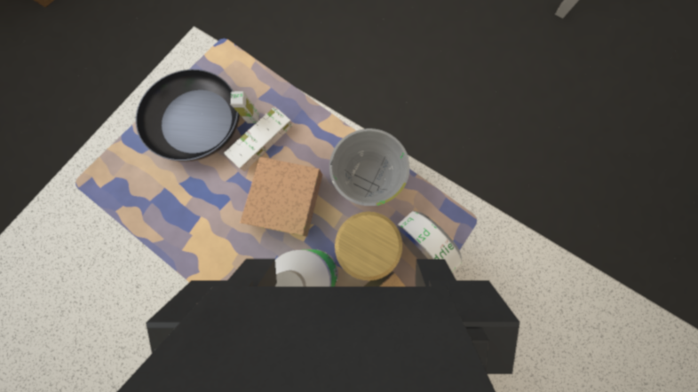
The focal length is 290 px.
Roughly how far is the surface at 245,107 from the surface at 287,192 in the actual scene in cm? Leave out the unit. 13
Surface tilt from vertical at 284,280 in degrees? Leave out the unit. 90
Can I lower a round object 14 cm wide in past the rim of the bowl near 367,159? Nope
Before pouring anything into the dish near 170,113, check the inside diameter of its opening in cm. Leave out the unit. 14
